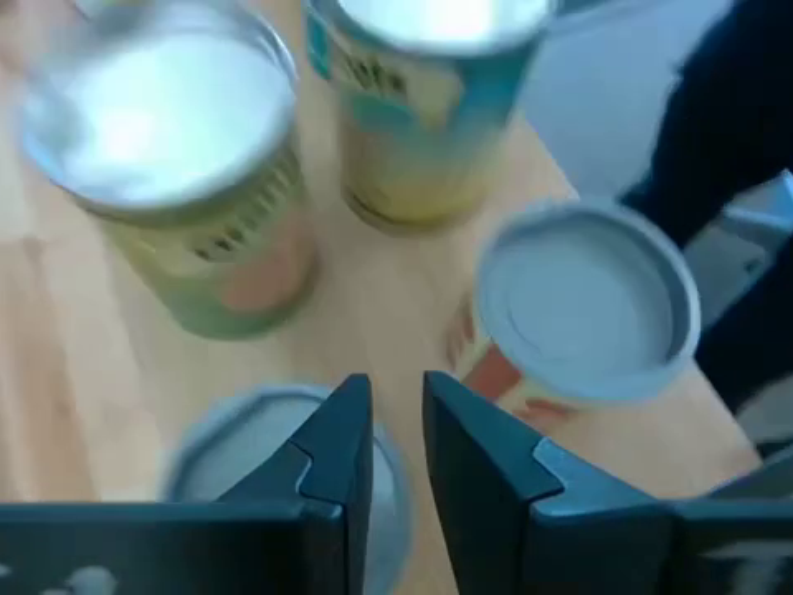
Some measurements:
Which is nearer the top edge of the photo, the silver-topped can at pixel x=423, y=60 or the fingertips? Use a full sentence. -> The silver-topped can at pixel x=423, y=60 is nearer the top of the photo than the fingertips.
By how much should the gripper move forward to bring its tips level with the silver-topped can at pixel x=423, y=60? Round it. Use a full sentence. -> The remaining forward travel before the fingers are even with the silver-topped can at pixel x=423, y=60 is 0.06 metres.
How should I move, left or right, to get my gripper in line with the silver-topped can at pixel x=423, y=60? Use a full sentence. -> In this image, the silver-topped can at pixel x=423, y=60 sits on the gripper's right.
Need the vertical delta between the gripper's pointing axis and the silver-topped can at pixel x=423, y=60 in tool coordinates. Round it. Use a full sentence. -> The vertical component of the silver-topped can at pixel x=423, y=60's offset from the gripper axis, in the wrist image, is 0.07 metres up.
